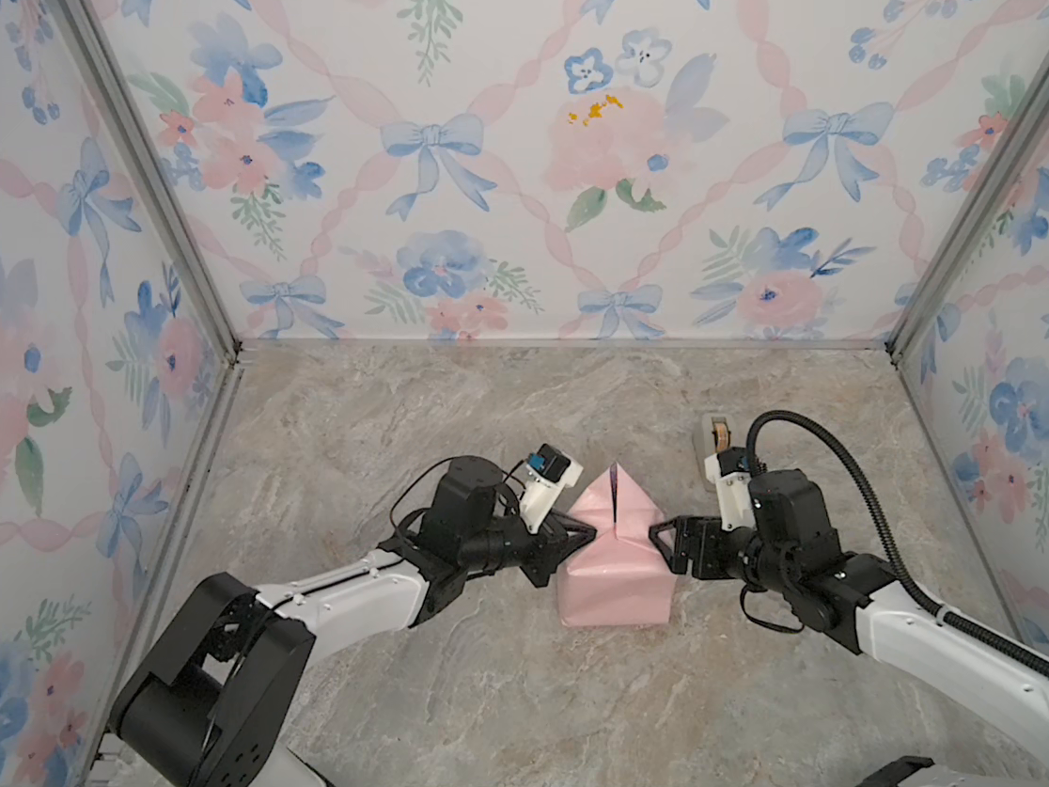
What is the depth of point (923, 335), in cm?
123.2
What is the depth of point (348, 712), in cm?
84.8
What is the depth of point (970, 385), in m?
1.104
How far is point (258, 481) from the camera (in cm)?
106.2
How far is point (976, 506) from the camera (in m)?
1.090
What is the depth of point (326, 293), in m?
1.207
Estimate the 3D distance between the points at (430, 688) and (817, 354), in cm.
86.7
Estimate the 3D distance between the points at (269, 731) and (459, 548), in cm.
26.6
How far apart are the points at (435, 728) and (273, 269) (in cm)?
76.2
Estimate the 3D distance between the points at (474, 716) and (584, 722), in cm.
13.2
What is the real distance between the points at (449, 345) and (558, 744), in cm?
69.9
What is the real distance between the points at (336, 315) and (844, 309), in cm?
90.0
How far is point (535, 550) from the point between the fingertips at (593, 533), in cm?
10.4
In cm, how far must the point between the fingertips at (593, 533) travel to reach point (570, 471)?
11.6
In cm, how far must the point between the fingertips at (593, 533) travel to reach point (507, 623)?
18.3
